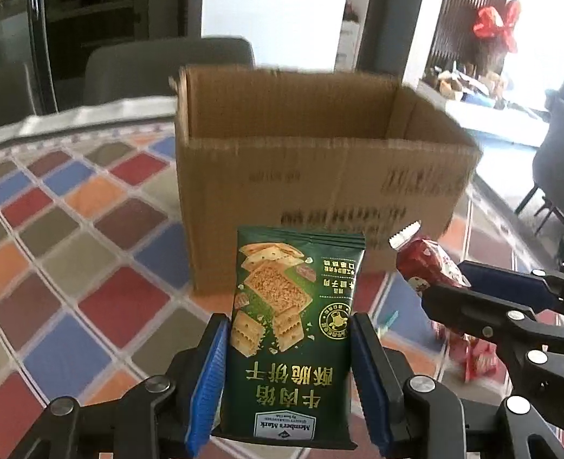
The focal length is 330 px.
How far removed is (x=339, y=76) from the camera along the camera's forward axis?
1.008 feet

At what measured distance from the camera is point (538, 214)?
5.783 ft

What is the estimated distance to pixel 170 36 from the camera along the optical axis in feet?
4.172

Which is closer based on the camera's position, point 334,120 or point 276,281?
point 276,281

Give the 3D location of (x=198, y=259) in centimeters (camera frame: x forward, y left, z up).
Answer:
(24.4, 6.3, -2.2)

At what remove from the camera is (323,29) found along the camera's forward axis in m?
1.256

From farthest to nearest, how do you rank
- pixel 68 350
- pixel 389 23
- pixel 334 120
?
pixel 389 23 → pixel 334 120 → pixel 68 350

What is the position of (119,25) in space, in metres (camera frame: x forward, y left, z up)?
(2.414, 1.520, 1.902)

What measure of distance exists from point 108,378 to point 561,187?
1.589 m

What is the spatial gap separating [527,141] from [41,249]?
346.5 cm

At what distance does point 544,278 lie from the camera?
0.133 m

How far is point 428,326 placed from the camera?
10.97 inches

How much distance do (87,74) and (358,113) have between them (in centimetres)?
56.5

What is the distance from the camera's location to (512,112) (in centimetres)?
221.3

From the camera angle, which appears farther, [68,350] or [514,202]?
[514,202]

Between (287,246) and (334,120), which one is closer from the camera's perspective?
(287,246)

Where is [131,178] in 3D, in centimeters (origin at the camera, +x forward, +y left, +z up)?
(39.7, 19.5, 6.6)

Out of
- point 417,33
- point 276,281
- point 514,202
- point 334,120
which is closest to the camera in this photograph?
point 276,281

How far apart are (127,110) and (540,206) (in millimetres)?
2485

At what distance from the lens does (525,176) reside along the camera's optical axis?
2.176m

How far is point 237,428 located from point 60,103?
3.017 m

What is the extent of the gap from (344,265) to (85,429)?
0.103 metres

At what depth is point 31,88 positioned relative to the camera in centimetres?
58.7
